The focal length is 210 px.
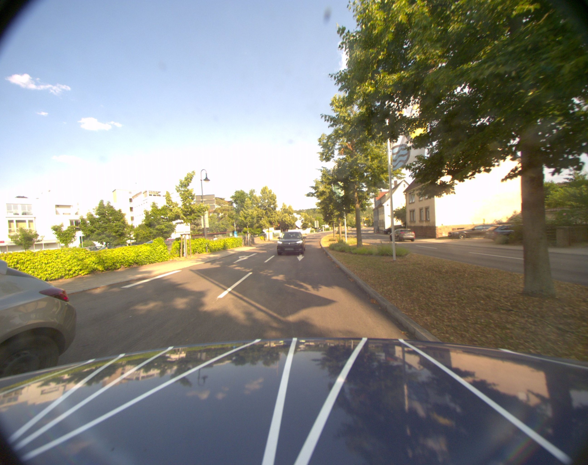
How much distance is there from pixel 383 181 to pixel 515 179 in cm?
929

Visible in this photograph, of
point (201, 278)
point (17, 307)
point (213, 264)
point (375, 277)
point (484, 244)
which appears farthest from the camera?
point (484, 244)

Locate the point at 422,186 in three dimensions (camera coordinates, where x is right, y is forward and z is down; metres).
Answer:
(3.69, 6.00, -1.40)

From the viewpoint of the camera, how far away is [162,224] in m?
23.7

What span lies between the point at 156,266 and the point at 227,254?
571cm

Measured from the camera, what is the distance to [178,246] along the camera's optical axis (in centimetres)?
1403

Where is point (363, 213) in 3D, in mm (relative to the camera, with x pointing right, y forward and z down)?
(5119, 15381, -1570)

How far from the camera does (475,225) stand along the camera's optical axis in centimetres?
2384

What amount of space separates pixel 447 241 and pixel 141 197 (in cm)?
8717

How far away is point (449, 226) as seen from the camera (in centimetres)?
2434

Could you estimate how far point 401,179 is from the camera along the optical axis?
45.2 feet

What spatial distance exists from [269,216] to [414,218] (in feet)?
74.7

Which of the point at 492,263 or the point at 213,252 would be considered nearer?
the point at 492,263

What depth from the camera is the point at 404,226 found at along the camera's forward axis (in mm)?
37690

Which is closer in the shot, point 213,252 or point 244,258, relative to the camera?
point 244,258

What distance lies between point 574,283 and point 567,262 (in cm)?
486

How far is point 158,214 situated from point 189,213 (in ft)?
35.3

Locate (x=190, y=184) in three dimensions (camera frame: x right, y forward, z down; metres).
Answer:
(-6.75, 13.32, -3.25)

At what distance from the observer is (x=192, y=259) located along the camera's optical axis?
13349 millimetres

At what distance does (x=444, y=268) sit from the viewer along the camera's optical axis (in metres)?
7.53

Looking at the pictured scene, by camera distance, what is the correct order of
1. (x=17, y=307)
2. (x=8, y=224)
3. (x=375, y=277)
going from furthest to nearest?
(x=8, y=224)
(x=375, y=277)
(x=17, y=307)

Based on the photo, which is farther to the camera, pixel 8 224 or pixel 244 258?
pixel 8 224

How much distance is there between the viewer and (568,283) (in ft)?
18.5
